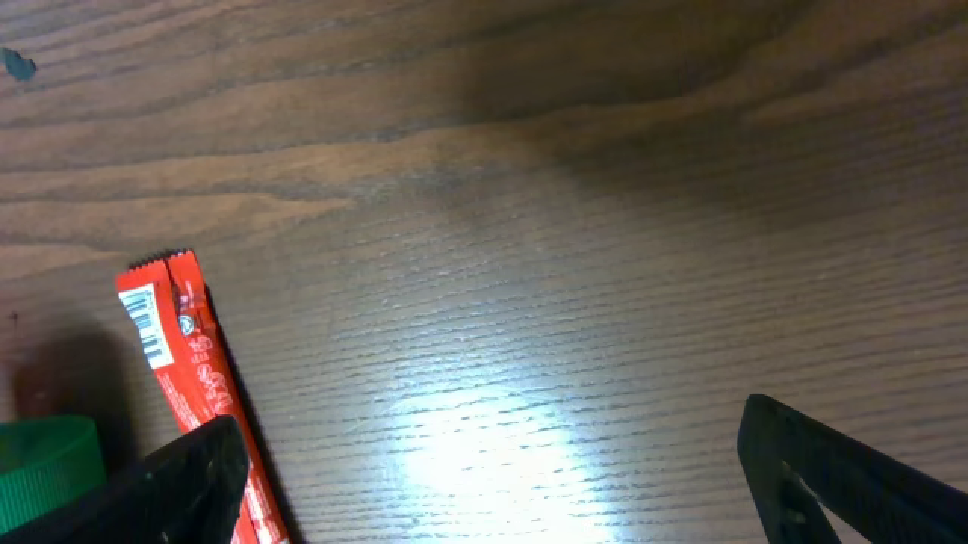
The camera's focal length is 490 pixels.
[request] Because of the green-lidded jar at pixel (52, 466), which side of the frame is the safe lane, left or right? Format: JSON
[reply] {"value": "right"}
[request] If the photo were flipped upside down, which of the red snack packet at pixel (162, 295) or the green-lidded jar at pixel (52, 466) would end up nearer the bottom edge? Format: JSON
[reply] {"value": "the red snack packet"}
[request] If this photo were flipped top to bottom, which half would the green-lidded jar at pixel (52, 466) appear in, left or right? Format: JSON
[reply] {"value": "left"}
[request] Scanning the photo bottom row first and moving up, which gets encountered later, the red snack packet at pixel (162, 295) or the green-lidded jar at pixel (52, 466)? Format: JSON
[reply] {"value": "the red snack packet"}
